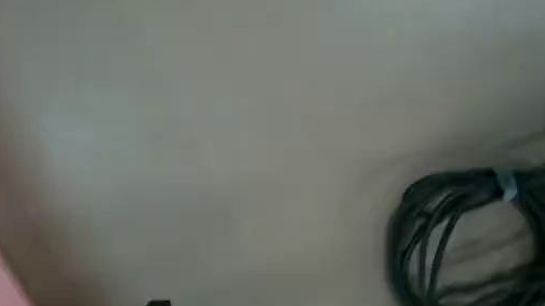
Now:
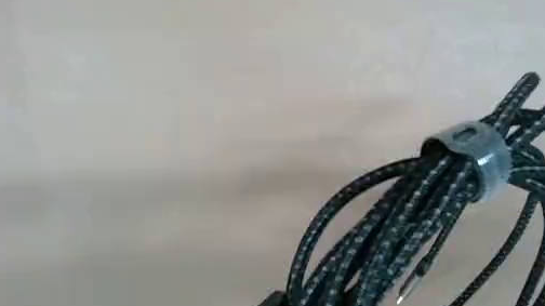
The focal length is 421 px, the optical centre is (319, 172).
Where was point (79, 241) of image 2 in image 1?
[273, 263]
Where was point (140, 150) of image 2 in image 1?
[296, 167]
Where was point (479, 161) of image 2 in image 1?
moved
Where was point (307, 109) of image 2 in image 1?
[433, 72]
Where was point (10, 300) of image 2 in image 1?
out of view
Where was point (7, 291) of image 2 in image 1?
out of view
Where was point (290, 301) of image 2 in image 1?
on the gripper
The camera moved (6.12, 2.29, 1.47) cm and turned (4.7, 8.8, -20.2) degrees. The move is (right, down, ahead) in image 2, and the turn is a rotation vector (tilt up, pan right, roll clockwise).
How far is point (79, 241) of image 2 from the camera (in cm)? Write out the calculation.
Match in image 1: (273, 263)
Lens distortion: small
With the camera's turn undone = (273, 263) rotated by (-4.7, -8.8, 20.2) degrees = (169, 269)
Shift in x = 169 - 79 = 90 px
Pixels from centre = 169 - 319 = -150 px
Depth = (focal length * move right - pixels from centre * move ahead) / shift = (421 * 6.12 - (-150) * 1.47) / 90 = (2576.52 - (-220.5)) / 90 = 2797.02 / 90 = 31.1 cm
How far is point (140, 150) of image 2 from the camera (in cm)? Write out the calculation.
Match in image 1: (296, 167)
Lens distortion: small
With the camera's turn undone = (296, 167) rotated by (-4.7, -8.8, 20.2) degrees = (228, 182)
Shift in x = 228 - 140 = 88 px
Pixels from centre = 228 - 319 = -91 px
Depth = (focal length * move right - pixels from centre * move ahead) / shift = (421 * 6.12 - (-91) * 1.47) / 88 = (2576.52 - (-133.77)) / 88 = 2710.29 / 88 = 30.8 cm
